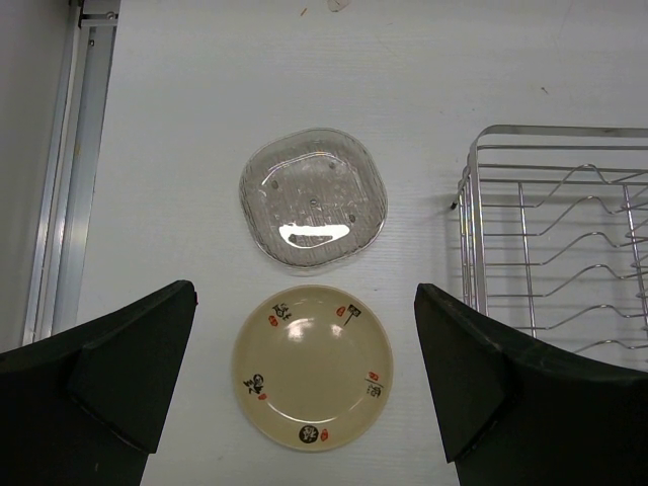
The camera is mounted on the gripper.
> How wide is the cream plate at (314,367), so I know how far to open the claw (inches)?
Something like 6 in.
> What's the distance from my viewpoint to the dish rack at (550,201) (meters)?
0.43 m from the camera.
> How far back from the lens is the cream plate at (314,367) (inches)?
Close to 15 in.
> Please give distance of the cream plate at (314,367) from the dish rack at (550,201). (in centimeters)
Roughly 31 cm in a straight line.
